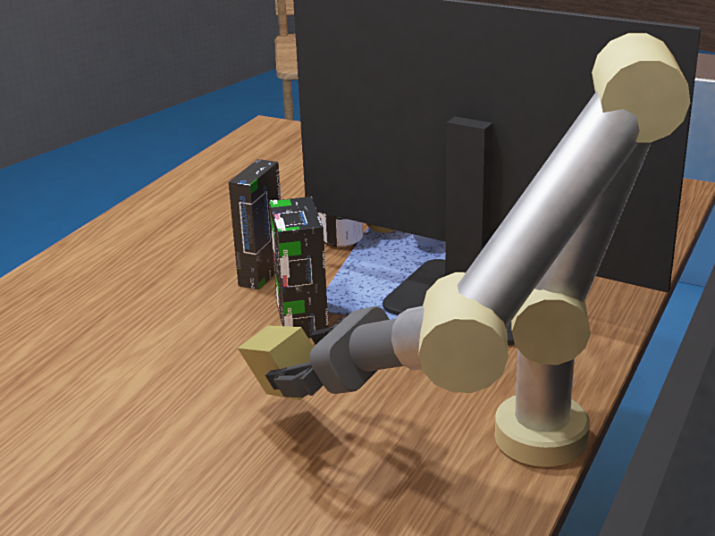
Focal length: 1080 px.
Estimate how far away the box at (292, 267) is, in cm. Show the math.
Actual size: about 6.9 cm
Edge pixels: (275, 269), (324, 266)
Size in the image = sqrt((324 - 275)^2 + (269 - 266)^2) = 49 px
Depth = focal length * actual size / size in the image = 1080 * 6.9 / 49 = 152.1 cm
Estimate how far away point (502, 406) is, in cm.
127.9
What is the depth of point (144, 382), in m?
1.411
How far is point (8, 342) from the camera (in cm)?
151.0
